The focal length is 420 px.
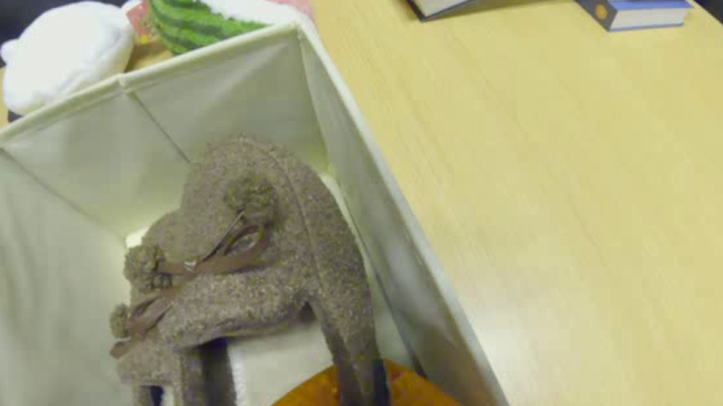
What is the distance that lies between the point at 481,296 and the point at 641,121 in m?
0.26

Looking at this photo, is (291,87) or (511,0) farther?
(511,0)

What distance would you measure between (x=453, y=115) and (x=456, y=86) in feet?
0.13

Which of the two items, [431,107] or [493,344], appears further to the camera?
[431,107]

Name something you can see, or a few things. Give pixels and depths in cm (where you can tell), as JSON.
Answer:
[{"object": "white plush", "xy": [67, 50], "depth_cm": 30.7}, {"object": "light wooden table", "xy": [644, 199], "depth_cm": 29.3}, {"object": "open white fabric storage box", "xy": [60, 316], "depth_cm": 18.4}, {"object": "brown fuzzy shoe", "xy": [254, 264]}]

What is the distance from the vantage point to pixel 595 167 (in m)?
0.32

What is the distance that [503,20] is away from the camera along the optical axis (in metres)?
0.42

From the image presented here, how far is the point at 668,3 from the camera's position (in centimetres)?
37.0

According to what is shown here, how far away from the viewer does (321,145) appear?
0.914 ft

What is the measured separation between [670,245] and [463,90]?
0.25m

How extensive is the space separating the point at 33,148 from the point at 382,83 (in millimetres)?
305

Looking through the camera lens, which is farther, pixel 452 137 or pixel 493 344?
pixel 452 137

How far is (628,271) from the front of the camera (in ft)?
0.87

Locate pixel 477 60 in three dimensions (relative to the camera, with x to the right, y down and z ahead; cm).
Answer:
(11.7, -16.5, 39.1)

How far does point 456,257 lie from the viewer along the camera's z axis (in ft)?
0.95

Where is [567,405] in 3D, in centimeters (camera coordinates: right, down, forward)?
(13.3, 15.8, 22.3)

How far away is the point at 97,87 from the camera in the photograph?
6.92 inches

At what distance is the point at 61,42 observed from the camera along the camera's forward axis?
306mm
